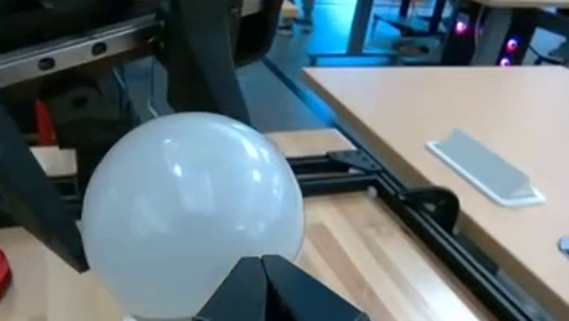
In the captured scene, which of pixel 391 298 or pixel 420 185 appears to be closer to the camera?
pixel 391 298

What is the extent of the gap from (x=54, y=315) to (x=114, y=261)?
367 millimetres

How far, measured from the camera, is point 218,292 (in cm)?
8.3

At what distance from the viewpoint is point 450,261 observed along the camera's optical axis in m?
0.582

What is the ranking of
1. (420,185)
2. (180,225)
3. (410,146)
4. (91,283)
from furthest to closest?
(410,146), (420,185), (91,283), (180,225)

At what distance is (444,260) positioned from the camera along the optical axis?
23.26 inches

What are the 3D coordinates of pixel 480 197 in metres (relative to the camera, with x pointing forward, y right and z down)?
(0.726, 0.269, 0.052)

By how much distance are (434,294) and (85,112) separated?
44.3 cm

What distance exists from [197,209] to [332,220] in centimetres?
52.0

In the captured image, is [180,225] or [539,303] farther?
[539,303]

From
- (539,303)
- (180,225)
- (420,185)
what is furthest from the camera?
(420,185)

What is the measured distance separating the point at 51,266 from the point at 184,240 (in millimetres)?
429

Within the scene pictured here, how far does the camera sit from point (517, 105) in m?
1.082

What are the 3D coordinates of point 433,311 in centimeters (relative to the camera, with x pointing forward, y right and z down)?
(51.9, 15.0, 15.3)

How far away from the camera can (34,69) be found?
0.169 meters

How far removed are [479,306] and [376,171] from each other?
241 mm

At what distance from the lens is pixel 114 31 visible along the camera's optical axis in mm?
183

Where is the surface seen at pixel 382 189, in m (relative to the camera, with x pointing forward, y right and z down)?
(0.693, 0.130, 0.040)

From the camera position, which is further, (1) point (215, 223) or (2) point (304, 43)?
(2) point (304, 43)

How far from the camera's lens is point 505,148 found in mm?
879

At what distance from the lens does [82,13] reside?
176 mm

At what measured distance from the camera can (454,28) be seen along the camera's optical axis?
3485 millimetres
